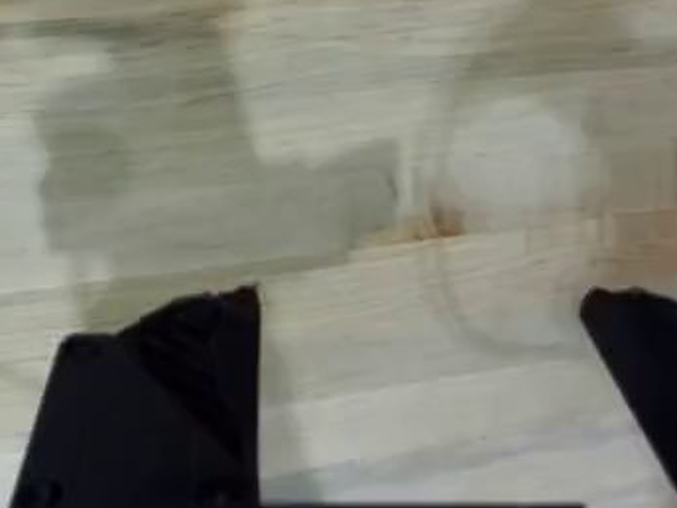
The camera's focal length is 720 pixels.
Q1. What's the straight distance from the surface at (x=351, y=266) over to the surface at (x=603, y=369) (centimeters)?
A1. around 19.6cm

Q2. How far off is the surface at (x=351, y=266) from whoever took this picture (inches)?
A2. around 16.8in

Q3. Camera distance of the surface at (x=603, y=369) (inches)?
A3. around 19.7in

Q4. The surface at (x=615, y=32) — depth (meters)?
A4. around 0.448m

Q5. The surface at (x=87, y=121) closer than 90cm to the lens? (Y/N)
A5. Y

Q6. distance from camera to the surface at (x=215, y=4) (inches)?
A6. around 14.5in

